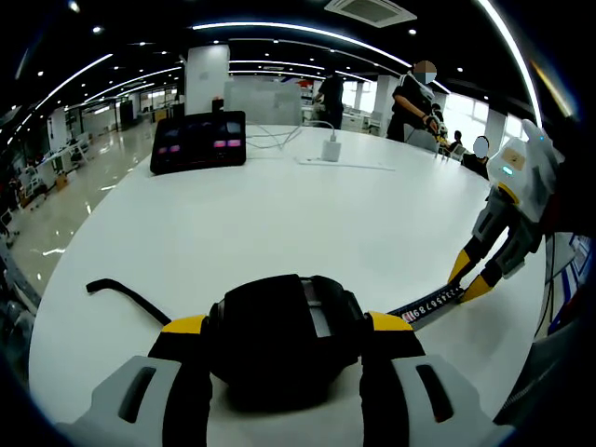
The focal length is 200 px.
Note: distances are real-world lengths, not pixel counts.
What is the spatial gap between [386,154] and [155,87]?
5.838m

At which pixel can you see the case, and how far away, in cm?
(280,358), 6.3 cm

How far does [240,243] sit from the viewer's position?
0.224 meters

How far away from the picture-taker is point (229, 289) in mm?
173

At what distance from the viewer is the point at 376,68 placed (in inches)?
161.88

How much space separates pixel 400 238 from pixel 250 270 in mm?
214

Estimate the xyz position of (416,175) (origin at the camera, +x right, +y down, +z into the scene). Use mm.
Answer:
(408, -171, 547)

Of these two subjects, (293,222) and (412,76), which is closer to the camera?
(293,222)

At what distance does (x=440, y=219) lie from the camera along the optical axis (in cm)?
32.7

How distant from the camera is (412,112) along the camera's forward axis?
1.068m

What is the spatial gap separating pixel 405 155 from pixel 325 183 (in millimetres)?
694

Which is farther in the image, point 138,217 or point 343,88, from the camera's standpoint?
point 343,88

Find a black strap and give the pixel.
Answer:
(125, 290)

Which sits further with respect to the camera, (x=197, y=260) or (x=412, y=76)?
(x=412, y=76)

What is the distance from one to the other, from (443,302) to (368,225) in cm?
15.7

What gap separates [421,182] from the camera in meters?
0.499

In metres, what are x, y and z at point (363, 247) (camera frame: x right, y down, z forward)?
(0.089, 0.026, 0.239)

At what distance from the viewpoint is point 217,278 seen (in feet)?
0.591

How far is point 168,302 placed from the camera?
0.148m
